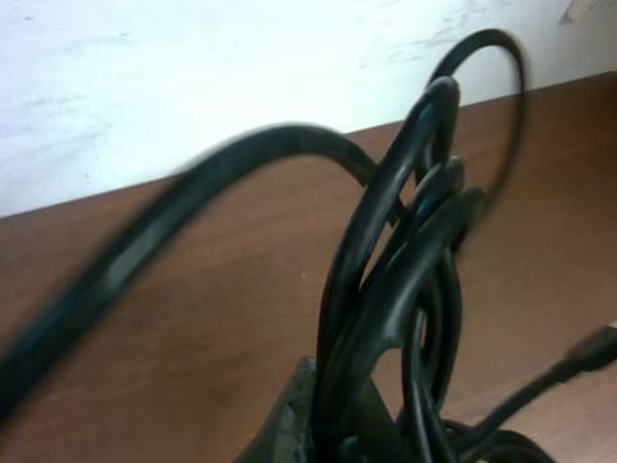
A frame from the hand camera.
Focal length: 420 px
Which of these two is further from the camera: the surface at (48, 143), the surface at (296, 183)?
surface at (296, 183)

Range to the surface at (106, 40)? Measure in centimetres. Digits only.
39.9

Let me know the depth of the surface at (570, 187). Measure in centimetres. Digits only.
59.0

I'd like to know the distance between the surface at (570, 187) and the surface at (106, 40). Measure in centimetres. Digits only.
61.6

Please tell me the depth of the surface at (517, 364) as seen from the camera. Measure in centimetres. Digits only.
44.6

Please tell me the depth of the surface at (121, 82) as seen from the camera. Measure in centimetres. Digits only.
43.6

